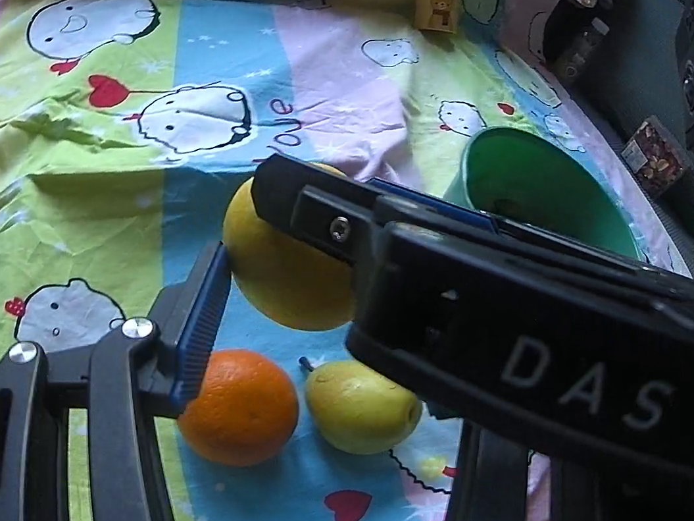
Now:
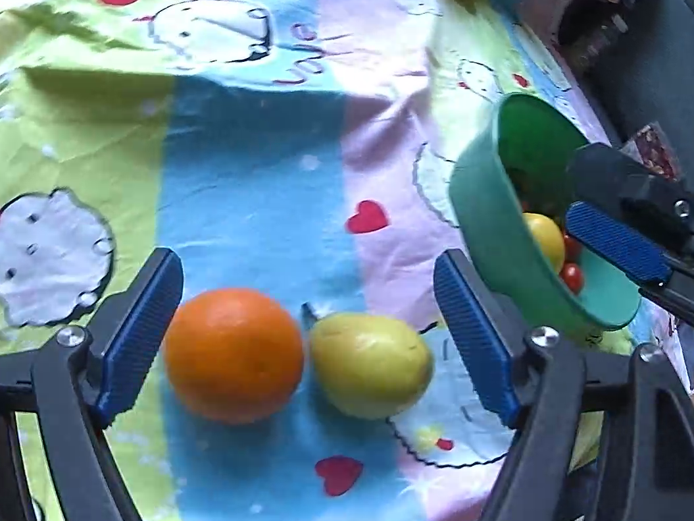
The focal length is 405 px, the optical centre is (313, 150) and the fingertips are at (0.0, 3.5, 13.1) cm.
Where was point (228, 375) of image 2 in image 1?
[229, 423]
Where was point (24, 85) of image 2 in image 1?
[33, 191]
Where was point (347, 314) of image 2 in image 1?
[335, 363]
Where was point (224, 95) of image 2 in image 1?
[208, 182]
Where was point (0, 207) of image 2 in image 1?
[25, 297]
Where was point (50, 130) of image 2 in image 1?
[61, 229]
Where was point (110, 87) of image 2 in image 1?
[108, 185]
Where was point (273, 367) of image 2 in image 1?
[265, 414]
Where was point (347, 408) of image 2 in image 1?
[344, 446]
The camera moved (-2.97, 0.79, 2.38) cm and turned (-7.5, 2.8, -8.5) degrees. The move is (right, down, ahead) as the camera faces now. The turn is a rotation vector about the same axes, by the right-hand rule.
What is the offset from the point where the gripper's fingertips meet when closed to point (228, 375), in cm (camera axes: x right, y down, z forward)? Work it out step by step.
In image 1: (229, 423)
Lens distortion: too large to triangulate
Depth ~ 13.6 cm
Right of the camera ~ -3.2 cm
Down from the camera ~ 8.7 cm
From the fingertips = (right, down, depth) - fingertips = (-3.2, 8.7, 13.6) - (0.0, 3.5, 13.1) = (-3.2, 5.2, 0.5) cm
Between the fingers? no
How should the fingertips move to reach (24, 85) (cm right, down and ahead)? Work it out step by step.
In image 1: (33, 191)
Lens distortion: too large to triangulate
Depth ~ 18.7 cm
Right of the camera ~ -16.6 cm
Down from the camera ~ -3.7 cm
From the fingertips = (right, down, depth) - fingertips = (-16.6, -3.7, 18.7) - (0.0, 3.5, 13.1) = (-16.6, -7.2, 5.6) cm
Between the fingers? no
